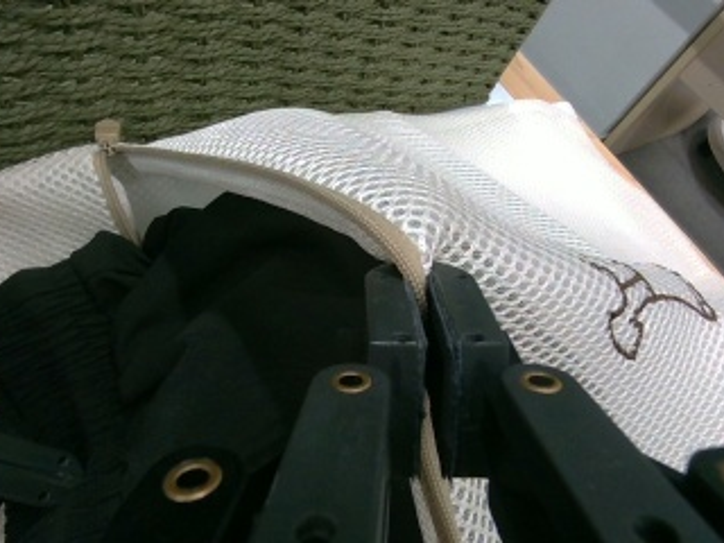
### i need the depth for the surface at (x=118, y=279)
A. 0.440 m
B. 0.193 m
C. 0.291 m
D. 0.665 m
B.

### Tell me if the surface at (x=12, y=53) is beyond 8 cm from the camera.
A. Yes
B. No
A.

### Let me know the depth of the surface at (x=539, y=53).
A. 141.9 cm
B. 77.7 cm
A.

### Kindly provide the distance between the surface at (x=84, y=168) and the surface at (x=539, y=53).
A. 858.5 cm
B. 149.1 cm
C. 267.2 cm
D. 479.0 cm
B.

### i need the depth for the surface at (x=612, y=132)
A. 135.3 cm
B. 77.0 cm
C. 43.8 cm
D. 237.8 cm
A.

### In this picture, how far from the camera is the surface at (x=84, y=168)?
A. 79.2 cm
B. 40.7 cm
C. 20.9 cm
C.

